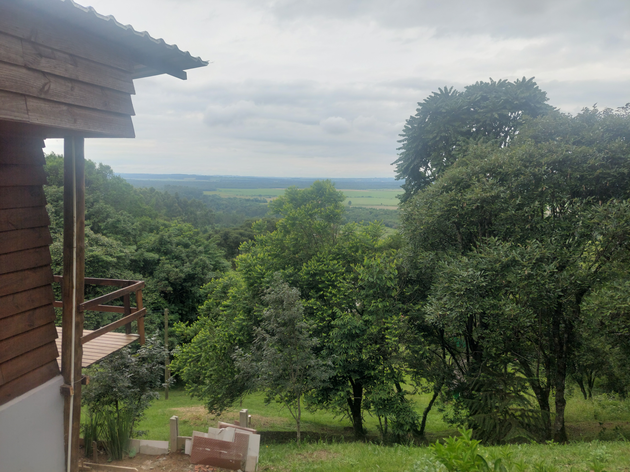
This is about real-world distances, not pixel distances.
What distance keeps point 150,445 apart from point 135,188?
51.0 m

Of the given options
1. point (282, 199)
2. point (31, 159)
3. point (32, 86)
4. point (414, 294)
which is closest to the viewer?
point (32, 86)

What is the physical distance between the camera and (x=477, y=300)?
9359 millimetres

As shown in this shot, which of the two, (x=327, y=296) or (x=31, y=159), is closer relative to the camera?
(x=31, y=159)

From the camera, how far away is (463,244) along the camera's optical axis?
474 inches

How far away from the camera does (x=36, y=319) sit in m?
5.05

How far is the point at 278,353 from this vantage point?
10.7m

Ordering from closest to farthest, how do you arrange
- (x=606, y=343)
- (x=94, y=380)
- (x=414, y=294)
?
(x=94, y=380), (x=606, y=343), (x=414, y=294)

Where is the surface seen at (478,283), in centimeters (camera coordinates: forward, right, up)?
(920, 380, -110)

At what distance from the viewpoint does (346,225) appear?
54.9ft

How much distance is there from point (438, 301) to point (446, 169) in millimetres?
6538

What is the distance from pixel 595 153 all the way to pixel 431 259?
4.80 meters

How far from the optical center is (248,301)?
15.7 metres

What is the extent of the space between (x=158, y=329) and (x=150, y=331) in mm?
500

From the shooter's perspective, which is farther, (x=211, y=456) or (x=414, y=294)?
(x=414, y=294)

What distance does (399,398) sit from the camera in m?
12.7

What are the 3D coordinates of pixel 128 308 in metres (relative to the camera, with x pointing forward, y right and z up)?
(7.37, -3.48, -1.35)

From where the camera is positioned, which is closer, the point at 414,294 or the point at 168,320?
the point at 414,294

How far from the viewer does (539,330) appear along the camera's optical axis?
414 inches

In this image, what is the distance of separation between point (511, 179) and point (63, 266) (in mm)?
10111

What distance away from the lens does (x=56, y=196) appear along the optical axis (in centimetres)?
2464

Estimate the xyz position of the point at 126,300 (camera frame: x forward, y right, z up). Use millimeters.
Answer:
(7336, -3493, -1191)

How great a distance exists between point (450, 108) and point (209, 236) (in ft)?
114
